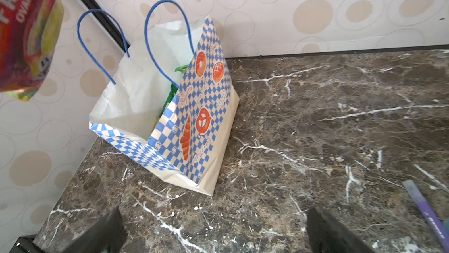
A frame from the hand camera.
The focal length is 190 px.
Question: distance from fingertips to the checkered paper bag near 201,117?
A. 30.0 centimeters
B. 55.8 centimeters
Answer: A.

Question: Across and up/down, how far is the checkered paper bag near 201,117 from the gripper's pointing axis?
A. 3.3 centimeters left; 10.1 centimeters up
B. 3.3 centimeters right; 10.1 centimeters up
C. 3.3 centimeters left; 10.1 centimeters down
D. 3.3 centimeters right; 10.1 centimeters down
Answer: C.

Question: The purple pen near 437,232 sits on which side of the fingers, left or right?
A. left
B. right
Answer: B.

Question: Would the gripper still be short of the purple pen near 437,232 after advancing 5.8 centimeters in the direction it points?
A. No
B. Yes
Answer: B.

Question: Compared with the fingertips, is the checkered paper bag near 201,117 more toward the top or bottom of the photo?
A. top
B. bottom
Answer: A.

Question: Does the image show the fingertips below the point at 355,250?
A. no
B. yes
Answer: A.

